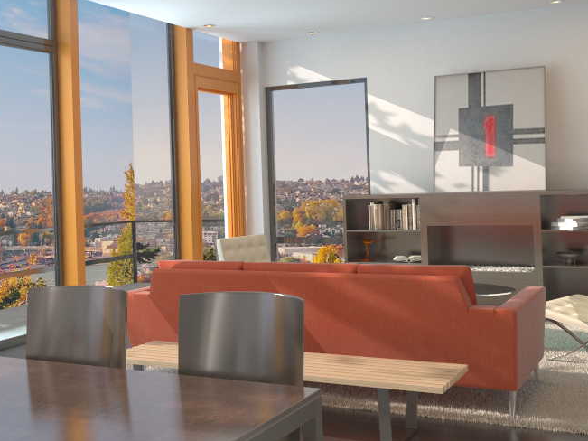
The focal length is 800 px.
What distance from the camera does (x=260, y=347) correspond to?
2.75 m

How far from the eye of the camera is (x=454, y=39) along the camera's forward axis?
9.14 metres

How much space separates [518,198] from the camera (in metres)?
8.29

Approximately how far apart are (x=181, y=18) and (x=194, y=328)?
633 cm

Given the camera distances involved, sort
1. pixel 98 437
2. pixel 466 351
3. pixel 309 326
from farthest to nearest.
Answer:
pixel 309 326
pixel 466 351
pixel 98 437

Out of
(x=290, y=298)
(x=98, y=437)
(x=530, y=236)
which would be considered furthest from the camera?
(x=530, y=236)

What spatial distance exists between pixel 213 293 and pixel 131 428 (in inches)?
29.8

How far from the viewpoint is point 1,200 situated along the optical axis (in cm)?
679

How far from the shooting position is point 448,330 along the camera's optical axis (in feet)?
14.6

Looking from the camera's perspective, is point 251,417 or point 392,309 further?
point 392,309

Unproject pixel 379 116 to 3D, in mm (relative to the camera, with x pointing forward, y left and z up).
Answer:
(9591, -1028, 1252)

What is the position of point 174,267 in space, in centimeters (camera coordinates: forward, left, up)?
(525, 78, -30)

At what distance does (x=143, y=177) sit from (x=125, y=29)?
5.23 feet

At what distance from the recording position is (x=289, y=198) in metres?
10.3

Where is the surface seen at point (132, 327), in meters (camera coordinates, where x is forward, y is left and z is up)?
(5.42, 1.09, -0.72)

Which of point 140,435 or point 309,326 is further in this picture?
point 309,326

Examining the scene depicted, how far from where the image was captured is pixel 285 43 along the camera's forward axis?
10.1 meters

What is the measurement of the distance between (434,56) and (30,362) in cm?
725

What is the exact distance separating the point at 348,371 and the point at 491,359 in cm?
81

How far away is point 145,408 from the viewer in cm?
230

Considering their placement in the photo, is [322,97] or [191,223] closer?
[191,223]

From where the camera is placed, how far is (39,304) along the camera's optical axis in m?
3.08

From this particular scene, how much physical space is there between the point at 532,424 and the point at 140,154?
17.8 ft
